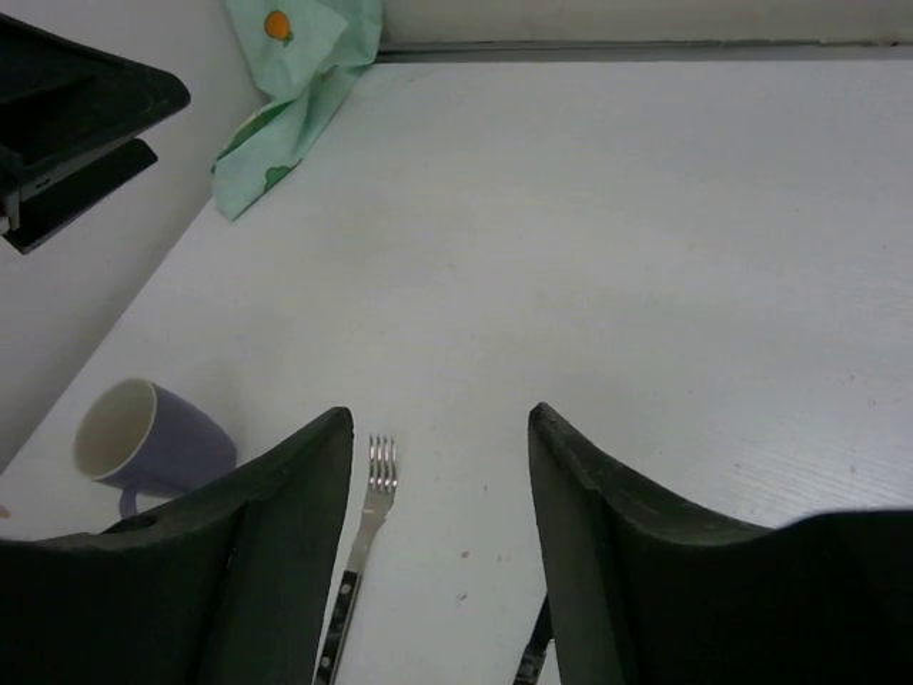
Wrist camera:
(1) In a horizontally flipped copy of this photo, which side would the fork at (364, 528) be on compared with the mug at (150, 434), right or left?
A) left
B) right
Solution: A
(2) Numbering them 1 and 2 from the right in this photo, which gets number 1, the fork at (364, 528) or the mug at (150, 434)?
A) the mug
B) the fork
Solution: B
